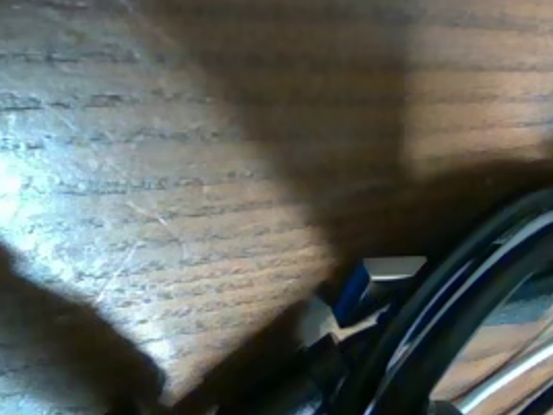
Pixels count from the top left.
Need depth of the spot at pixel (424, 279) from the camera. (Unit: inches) 3.7
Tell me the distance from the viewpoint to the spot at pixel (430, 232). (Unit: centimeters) 10.5
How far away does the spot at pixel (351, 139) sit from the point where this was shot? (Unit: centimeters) 8.2
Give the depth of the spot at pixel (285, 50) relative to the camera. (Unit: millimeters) 68
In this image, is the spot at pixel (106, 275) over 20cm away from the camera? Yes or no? No
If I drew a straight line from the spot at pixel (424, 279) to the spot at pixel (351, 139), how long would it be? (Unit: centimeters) 2.5
